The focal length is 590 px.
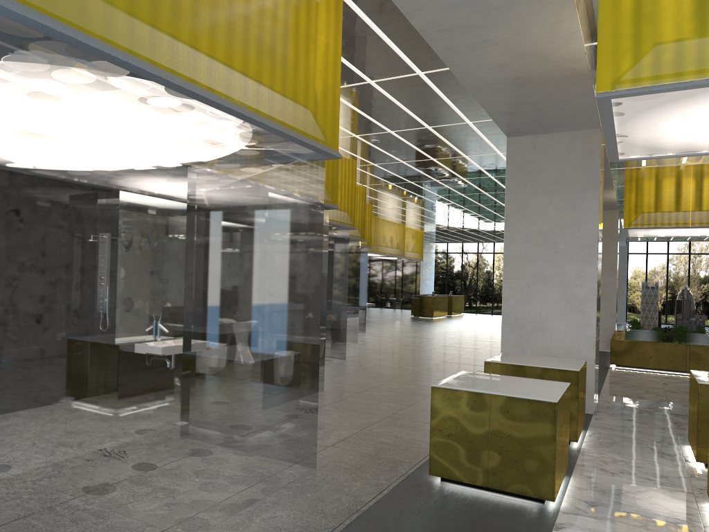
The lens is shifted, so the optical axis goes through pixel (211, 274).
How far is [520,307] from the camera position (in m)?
11.8

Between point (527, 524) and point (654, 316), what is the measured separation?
17.1 metres

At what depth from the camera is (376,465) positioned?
24.7 ft

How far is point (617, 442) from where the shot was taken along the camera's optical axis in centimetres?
904

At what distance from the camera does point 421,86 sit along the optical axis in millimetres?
10674

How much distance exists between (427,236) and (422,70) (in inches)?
1455

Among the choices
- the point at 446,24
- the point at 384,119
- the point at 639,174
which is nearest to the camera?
the point at 446,24

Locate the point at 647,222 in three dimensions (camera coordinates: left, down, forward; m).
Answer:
(-12.57, -1.50, 16.99)

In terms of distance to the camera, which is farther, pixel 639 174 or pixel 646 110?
pixel 639 174

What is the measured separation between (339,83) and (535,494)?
5.16 meters

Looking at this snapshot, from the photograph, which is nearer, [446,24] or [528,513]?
[528,513]

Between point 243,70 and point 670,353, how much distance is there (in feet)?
57.8

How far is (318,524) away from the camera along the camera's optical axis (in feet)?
18.5

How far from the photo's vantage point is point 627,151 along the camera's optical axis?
303 inches

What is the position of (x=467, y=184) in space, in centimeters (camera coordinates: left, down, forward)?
(-909, -320, 2095)

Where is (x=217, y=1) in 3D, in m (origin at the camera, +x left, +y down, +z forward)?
(-0.06, -2.40, 5.19)

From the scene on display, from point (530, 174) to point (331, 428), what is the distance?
22.1ft

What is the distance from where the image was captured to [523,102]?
9712 mm

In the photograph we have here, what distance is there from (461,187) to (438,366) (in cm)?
805

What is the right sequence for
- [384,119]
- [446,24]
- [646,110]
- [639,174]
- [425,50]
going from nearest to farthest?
1. [646,110]
2. [446,24]
3. [425,50]
4. [384,119]
5. [639,174]

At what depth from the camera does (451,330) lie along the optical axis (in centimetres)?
3039

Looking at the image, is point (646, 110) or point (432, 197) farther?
point (432, 197)

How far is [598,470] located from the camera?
7622 mm
